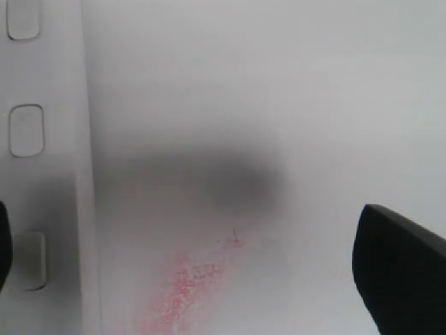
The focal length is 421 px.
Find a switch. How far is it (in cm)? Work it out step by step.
Pixel: (34, 261)
Endpoints: (26, 232), (26, 292)
Apparent span = 292 - 232 = 60 px
True span ≈ 1.8 cm
Depth = focal length × true span / apparent span = 421 × 1.8 / 60 = 12.6 cm
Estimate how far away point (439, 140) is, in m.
0.163
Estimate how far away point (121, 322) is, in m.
0.155
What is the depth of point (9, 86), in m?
0.145
